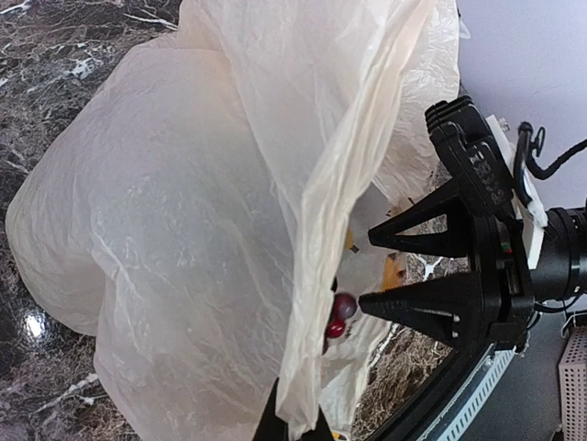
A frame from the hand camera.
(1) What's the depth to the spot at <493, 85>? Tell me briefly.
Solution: 22.8 in, roughly.
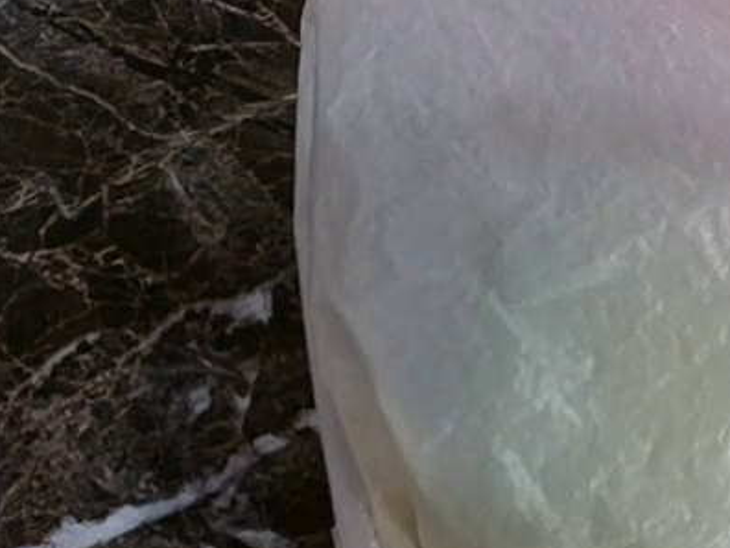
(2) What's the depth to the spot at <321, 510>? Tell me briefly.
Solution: 4.6 in, roughly.
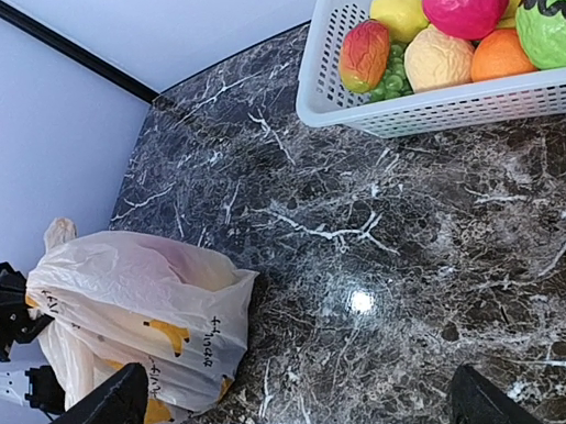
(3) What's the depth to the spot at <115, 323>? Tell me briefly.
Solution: 12.9 in, roughly.
